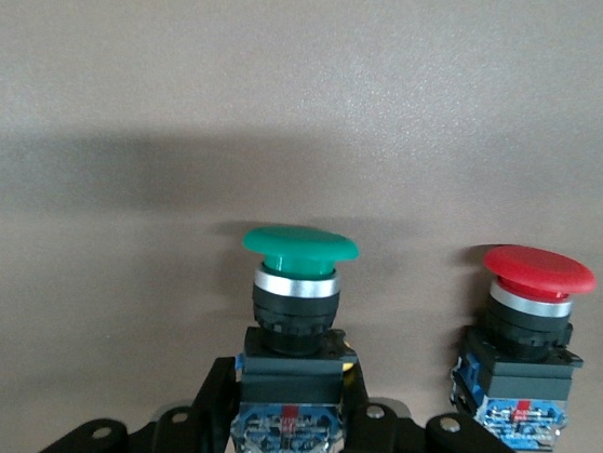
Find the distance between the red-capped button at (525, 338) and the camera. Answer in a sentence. The camera depth at the red-capped button at (525, 338) is 15.2 cm.
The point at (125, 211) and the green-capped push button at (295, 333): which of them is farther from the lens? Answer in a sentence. Measured from the camera, the farther of the point at (125, 211) and the green-capped push button at (295, 333) is the point at (125, 211).
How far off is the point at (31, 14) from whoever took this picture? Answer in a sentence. The range from the camera to the point at (31, 14) is 14.8 cm.
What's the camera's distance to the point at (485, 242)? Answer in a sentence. Relative to the camera, the point at (485, 242) sits at a depth of 17.1 cm.
